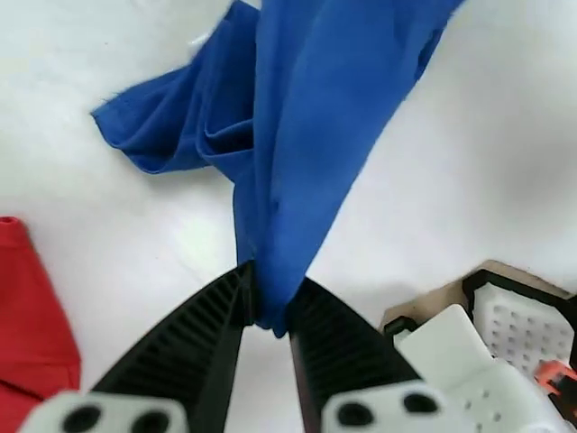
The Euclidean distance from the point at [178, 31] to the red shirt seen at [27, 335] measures 19.6 centimeters.
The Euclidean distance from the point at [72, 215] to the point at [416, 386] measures 19.6 centimeters.
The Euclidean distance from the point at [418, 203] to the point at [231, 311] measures 14.0 centimeters.
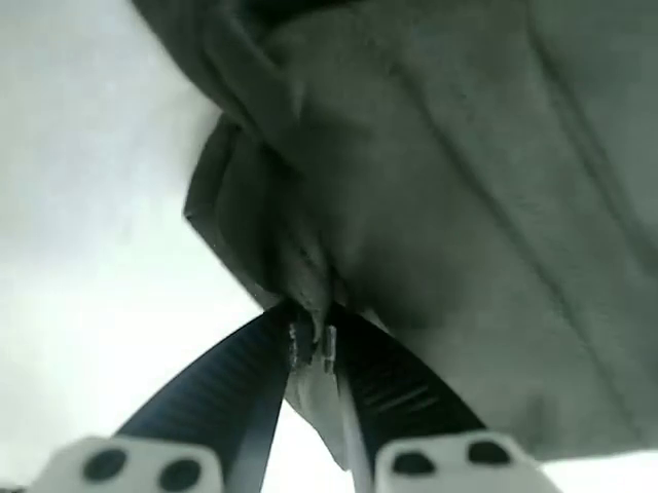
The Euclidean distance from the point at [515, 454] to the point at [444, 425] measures 1.3 centimeters.
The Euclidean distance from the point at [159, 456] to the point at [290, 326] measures 5.2 centimeters.
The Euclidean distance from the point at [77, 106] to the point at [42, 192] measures 2.7 centimeters.
